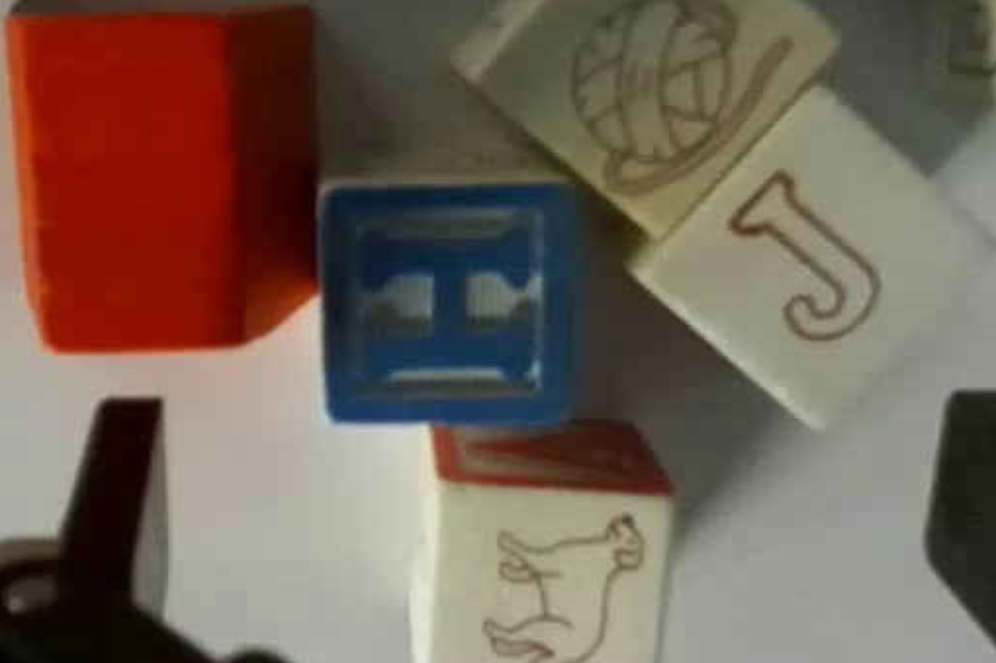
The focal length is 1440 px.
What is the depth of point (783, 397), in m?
0.170
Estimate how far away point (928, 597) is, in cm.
20.9
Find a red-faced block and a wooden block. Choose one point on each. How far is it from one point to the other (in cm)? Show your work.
Red-faced block: pixel (169, 171), depth: about 16.2 cm
Wooden block: pixel (830, 249), depth: about 16.5 cm
Gap in the image plane: about 7.6 cm
Depth gap = 16.5 - 16.2 = 0.3 cm
Total distance = sqrt(gap in the image plane^2 + depth gap^2) = sqrt(7.6^2 + 0.3^2) = 7.6 cm
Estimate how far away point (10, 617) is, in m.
0.112
